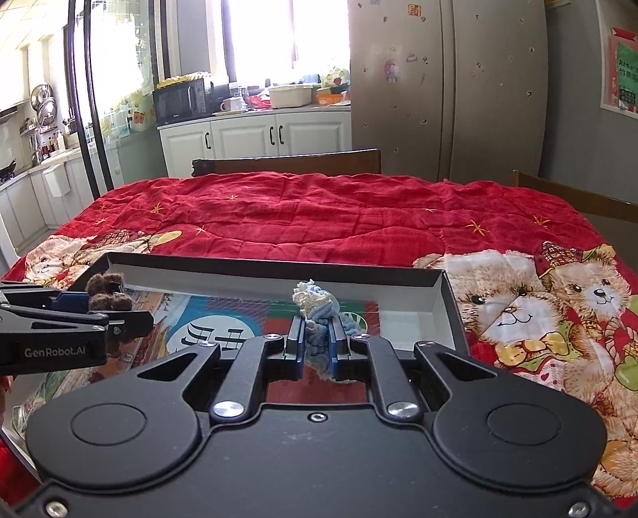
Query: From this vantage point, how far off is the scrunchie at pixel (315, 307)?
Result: 0.137 meters
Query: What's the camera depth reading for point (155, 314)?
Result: 0.223 meters
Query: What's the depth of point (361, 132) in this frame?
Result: 1.212 meters
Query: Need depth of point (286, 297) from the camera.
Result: 0.232 meters
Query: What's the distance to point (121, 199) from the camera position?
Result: 0.499 meters
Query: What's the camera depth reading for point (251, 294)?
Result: 0.236 meters
